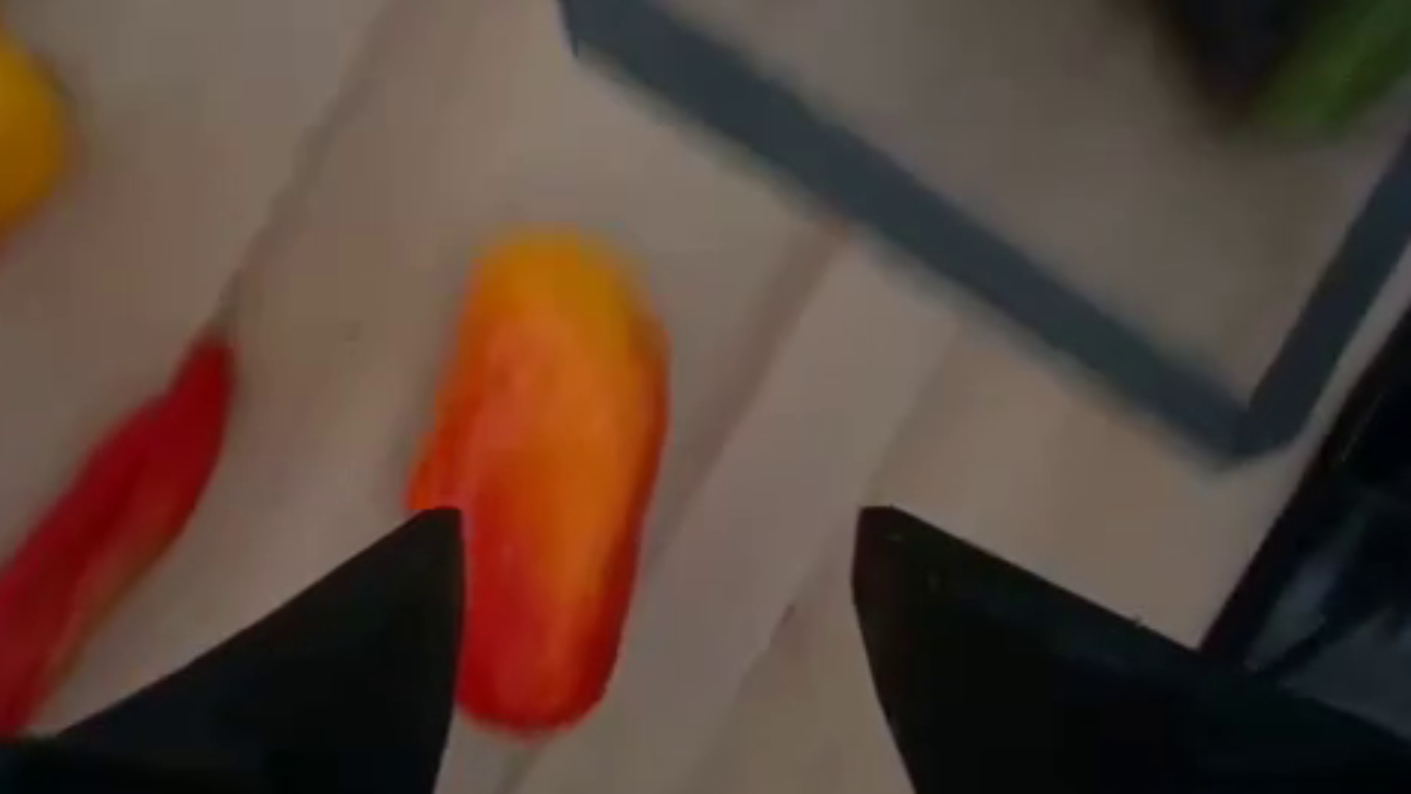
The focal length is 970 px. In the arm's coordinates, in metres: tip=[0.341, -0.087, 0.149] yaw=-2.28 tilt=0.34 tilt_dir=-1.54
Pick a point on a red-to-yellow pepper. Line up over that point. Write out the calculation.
Red-to-yellow pepper: at (549, 435)
Where the gripper would land: (504, 415)
Offset right in the image ≈ 0.009 m
Offset up in the image ≈ -0.004 m
Image right, in the arm's axes = (cos(yaw), sin(yaw)) = (cos(-2.28), sin(-2.28)) = (-0.651, -0.759)
Image up, in the arm's axes = (-sin(yaw), cos(yaw)) = (0.759, -0.651)
Move = offset right × image right + offset up × image up = 0.009 × (-0.651, -0.759) + (-0.004) × (0.759, -0.651) = (-0.009, -0.004) m
Goal = tip + move = (0.341, -0.087) + (-0.009, -0.004) = (0.332, -0.091) m
Length of the move = √((-0.009)² + (-0.004)²) = 0.010 m
Lined up before moving (within 0.02 m)? 0.010 < 0.02, so yes
